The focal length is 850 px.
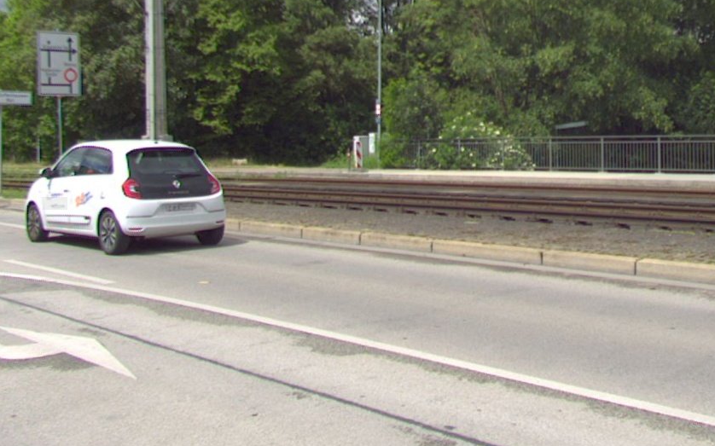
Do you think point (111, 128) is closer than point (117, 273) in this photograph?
No

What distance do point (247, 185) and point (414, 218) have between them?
12.1 ft

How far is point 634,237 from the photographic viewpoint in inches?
429

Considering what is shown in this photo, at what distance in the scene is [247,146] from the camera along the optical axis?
4841cm

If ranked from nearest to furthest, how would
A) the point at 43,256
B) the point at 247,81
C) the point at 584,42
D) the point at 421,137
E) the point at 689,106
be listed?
the point at 43,256 → the point at 584,42 → the point at 421,137 → the point at 689,106 → the point at 247,81

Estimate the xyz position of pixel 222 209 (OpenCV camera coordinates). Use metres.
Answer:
(-1.71, -0.19, 11.41)

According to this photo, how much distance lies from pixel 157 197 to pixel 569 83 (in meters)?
29.6

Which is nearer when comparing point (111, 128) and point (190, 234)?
point (190, 234)

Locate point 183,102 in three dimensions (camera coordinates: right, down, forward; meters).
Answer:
(-8.59, -5.94, 44.05)

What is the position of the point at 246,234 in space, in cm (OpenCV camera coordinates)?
(-145, 14, 1174)

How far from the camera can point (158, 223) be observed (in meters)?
11.0

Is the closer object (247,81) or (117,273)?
(117,273)

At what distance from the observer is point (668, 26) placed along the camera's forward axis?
33713 millimetres

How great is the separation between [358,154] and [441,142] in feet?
21.0

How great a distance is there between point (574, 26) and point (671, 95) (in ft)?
23.7

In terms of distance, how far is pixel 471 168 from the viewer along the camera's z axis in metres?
31.7

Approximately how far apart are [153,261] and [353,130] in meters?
35.6

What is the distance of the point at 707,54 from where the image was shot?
41561mm

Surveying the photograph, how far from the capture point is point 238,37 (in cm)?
4332

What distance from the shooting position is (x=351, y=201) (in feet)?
62.2

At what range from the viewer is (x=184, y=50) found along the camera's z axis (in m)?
45.5

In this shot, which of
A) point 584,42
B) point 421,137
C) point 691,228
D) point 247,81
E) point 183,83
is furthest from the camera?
point 247,81

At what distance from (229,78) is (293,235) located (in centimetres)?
3715
